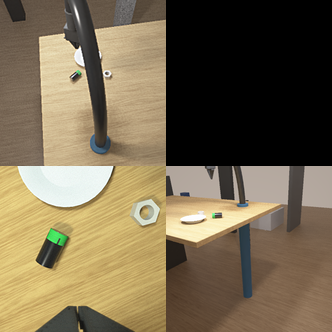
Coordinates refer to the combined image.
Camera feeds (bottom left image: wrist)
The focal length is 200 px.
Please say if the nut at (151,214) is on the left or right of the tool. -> right
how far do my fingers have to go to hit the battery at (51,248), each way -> 0.027 metres to the left, 0.003 metres up and 0.197 metres forward
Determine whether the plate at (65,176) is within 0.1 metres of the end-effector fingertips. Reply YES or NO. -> NO
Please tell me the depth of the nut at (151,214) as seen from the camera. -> around 0.338 metres
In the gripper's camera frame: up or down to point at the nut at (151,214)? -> up
